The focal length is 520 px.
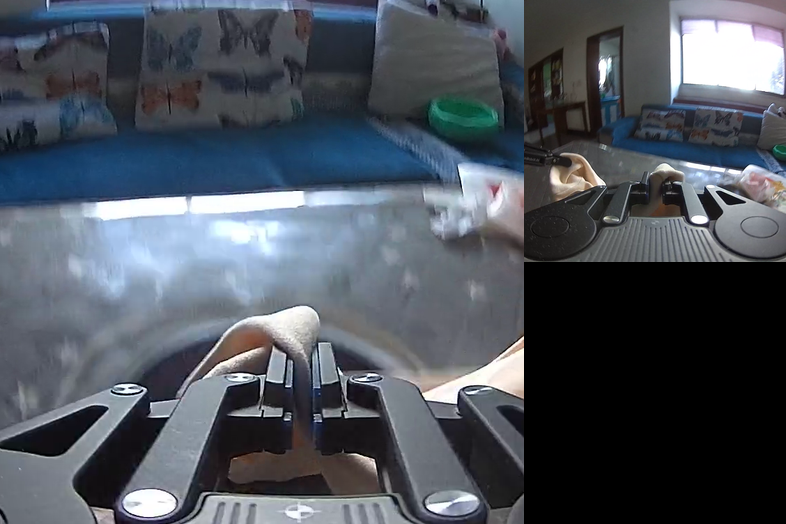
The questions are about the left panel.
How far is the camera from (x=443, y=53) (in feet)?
6.211

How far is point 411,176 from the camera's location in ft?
4.922

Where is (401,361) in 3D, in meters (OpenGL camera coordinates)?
(0.119, -0.087, -0.432)

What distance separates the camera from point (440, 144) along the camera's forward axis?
67.40 inches

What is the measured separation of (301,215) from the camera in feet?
2.040

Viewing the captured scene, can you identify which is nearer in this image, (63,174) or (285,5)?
(63,174)

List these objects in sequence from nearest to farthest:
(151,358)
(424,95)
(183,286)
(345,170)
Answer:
(151,358)
(183,286)
(345,170)
(424,95)

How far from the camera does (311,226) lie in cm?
60.3

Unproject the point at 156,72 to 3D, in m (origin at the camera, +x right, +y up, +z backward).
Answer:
(-0.378, 0.655, -1.702)

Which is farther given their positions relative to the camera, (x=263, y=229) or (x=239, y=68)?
(x=239, y=68)

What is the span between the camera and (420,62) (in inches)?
73.91

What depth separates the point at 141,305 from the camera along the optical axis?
1.544ft

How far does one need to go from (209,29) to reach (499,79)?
1232 mm

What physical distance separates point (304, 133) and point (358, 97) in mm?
403

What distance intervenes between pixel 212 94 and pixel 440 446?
1.775m

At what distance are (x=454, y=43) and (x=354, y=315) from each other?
73.29 inches

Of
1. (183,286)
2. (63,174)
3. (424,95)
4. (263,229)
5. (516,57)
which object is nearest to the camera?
(183,286)

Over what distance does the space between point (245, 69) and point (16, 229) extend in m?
1.377

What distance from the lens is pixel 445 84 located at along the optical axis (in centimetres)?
188.8

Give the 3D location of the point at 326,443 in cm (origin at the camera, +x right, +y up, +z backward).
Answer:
(1.3, -3.7, -10.0)

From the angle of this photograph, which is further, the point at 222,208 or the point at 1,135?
the point at 1,135

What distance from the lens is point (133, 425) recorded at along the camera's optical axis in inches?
3.47

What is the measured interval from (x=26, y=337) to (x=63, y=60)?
1460mm
